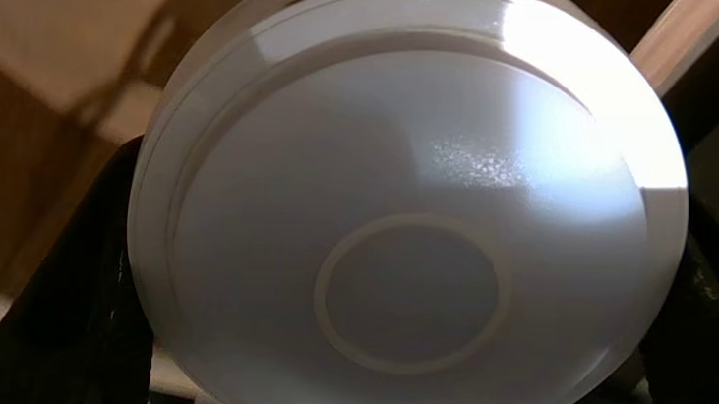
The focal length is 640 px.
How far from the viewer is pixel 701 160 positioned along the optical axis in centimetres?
70.9

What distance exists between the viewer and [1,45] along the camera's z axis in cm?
26.4

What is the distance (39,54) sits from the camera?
26.4cm

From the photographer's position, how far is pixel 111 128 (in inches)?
11.16

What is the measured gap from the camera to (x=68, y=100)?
276 millimetres

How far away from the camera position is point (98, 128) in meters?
0.284

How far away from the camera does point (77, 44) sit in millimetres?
257
